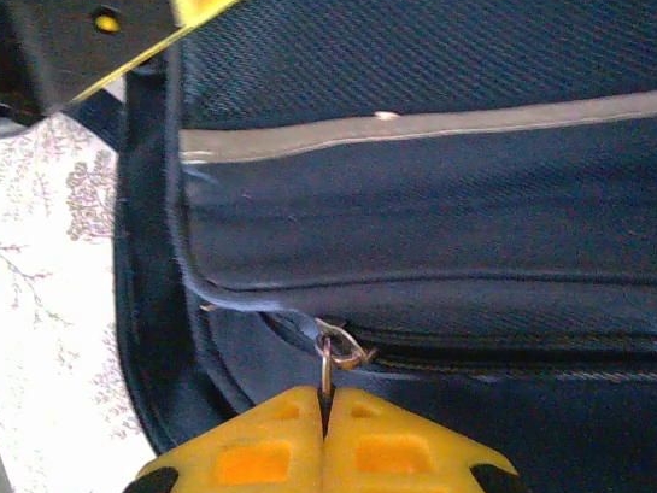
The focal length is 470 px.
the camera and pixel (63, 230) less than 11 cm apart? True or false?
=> False
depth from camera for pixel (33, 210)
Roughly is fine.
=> 26 cm
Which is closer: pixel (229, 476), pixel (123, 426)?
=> Pixel (229, 476)
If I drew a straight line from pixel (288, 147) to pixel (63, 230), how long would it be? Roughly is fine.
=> 18 cm
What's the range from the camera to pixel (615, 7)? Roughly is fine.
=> 10 cm
